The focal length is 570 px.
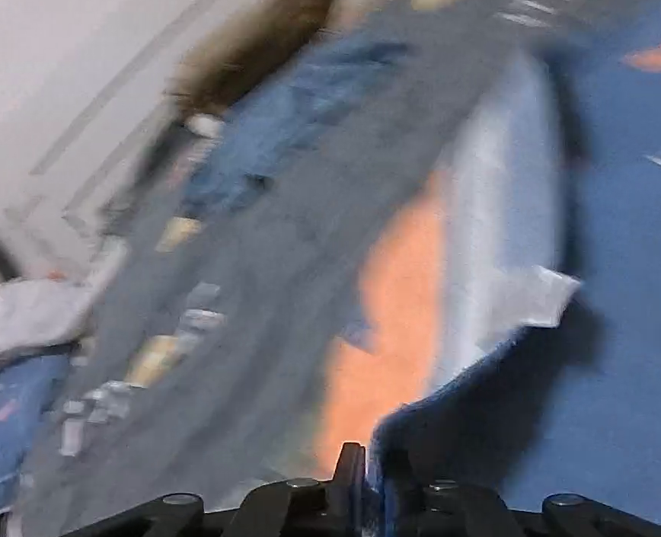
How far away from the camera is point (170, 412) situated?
1.196 feet

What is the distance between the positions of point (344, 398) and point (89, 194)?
5.356 feet

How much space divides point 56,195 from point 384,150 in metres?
1.527

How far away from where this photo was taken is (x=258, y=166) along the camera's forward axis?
0.668m

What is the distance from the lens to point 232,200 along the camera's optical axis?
24.95 inches

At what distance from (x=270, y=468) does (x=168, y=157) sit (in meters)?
1.394

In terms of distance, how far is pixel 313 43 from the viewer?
51.47 inches

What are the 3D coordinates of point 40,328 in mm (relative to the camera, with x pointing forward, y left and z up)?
(881, 494, -92)

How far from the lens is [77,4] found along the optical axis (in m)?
1.509

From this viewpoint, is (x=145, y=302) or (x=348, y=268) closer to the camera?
(x=348, y=268)

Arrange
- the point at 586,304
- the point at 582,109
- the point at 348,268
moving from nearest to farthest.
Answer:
1. the point at 586,304
2. the point at 582,109
3. the point at 348,268

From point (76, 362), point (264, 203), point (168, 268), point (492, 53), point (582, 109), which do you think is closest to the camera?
point (582, 109)

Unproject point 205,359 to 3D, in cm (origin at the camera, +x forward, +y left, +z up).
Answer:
(38.4, 8.6, -6.1)

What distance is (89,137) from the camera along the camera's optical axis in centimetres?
160.6

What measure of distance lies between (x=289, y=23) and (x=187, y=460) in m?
1.257

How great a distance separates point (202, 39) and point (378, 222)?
50.95 inches

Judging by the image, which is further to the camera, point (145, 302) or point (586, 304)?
point (145, 302)

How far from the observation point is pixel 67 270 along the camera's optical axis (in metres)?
1.760

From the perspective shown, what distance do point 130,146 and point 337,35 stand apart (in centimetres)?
78.9

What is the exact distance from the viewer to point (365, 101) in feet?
1.887

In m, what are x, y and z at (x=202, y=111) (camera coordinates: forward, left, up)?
(1.386, 0.324, 0.398)

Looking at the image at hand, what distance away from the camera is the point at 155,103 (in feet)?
5.308

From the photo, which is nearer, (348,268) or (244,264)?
(348,268)
